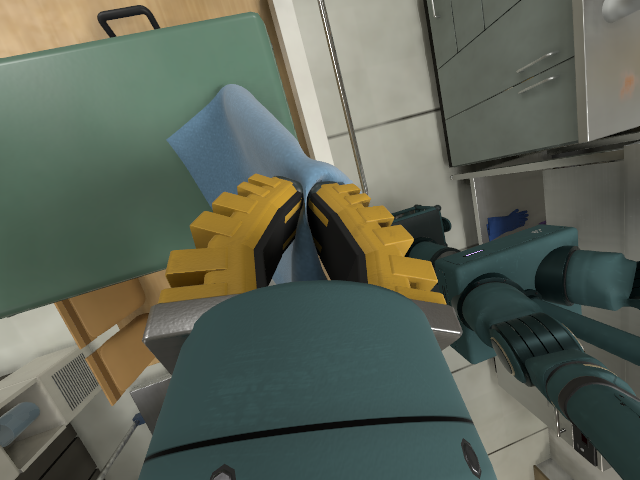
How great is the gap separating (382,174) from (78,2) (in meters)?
1.392

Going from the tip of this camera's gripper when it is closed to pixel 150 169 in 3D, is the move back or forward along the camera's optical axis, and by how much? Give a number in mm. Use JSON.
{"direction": "forward", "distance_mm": 91}

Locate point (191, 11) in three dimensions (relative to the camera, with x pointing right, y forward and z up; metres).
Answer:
(-0.276, 0.497, 0.490)

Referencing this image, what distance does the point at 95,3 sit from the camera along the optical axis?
1.539 feet

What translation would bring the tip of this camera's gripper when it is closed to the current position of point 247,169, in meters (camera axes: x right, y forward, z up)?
(-0.056, 0.089, 0.051)

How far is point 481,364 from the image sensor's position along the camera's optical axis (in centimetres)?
192.8

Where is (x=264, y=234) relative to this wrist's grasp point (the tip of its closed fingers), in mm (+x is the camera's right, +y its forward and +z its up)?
(-11, -35, -10)

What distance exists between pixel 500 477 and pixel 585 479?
24.78 inches

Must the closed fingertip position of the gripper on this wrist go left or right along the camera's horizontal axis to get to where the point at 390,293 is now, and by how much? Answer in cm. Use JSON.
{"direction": "right", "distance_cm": 2.4}

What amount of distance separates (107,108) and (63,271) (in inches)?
5.90

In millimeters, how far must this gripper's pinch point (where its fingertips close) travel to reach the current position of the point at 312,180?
19

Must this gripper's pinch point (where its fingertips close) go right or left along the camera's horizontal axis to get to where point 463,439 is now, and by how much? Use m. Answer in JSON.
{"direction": "right", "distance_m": 0.031}

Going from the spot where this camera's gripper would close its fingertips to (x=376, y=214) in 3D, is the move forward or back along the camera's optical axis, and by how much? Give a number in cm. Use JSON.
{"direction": "back", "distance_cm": 1.9}

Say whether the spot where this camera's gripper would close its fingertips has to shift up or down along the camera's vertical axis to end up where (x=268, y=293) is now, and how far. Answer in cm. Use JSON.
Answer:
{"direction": "down", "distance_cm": 2.3}

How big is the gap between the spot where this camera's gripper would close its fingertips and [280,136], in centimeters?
5.1

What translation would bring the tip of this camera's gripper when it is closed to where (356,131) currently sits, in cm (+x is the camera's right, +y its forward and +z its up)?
(23.8, 133.9, 67.0)

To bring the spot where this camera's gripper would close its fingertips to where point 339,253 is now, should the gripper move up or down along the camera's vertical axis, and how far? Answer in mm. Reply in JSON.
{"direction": "down", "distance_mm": 18}

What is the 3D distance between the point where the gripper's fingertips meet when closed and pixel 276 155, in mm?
39

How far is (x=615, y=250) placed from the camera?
2.879 ft

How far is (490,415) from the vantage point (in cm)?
203.7
